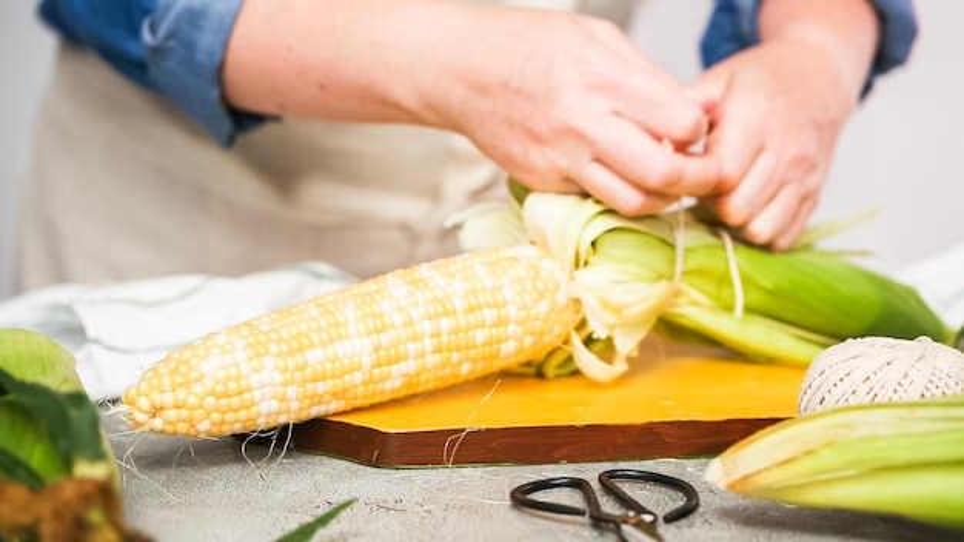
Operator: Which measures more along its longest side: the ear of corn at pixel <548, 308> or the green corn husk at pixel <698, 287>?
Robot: the ear of corn
